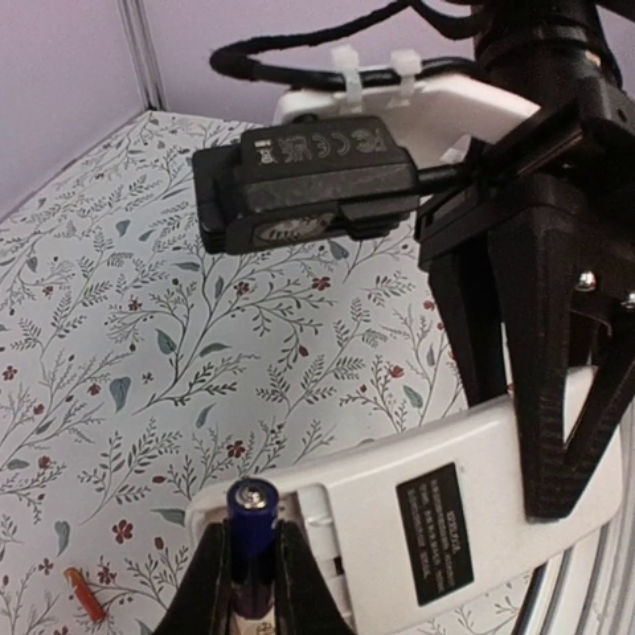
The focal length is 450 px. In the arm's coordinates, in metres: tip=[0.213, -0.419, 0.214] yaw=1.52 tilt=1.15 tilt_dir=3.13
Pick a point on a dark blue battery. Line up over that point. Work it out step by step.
Dark blue battery: at (253, 521)
Where the gripper would land: (252, 544)
Gap right in the image ≈ 0.002 m
Gap up in the image ≈ 0.001 m
Image right, in the arm's axes = (cos(yaw), sin(yaw)) = (cos(1.52), sin(1.52)) = (0.051, 0.999)
Image up, in the arm's axes = (-sin(yaw), cos(yaw)) = (-0.999, 0.051)
Move = gap right * image right + gap up * image up = 0.002 * (0.051, 0.999) + 0.001 * (-0.999, 0.051) = (-0.001, 0.002) m
Goal = tip + move = (0.213, -0.419) + (-0.001, 0.002) = (0.212, -0.417) m
Distance to move = sqrt((-0.001)^2 + 0.002^2) = 0.002 m
Lined up before the move (within 0.02 m)? 0.002 < 0.02, so yes
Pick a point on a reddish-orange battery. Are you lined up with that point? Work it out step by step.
Reddish-orange battery: at (85, 595)
Where the gripper would land: (252, 544)
Gap right in the image ≈ -0.135 m
Gap up in the image ≈ -0.003 m
Image right, in the arm's axes = (cos(yaw), sin(yaw)) = (cos(1.52), sin(1.52)) = (0.051, 0.999)
Image up, in the arm's axes = (-sin(yaw), cos(yaw)) = (-0.999, 0.051)
Move = gap right * image right + gap up * image up = -0.135 * (0.051, 0.999) + (-0.003) * (-0.999, 0.051) = (-0.004, -0.135) m
Goal = tip + move = (0.213, -0.419) + (-0.004, -0.135) = (0.209, -0.554) m
Distance to move = sqrt((-0.004)^2 + (-0.135)^2) = 0.135 m
Lined up (within 0.02 m)? 0.135 >= 0.02, so no
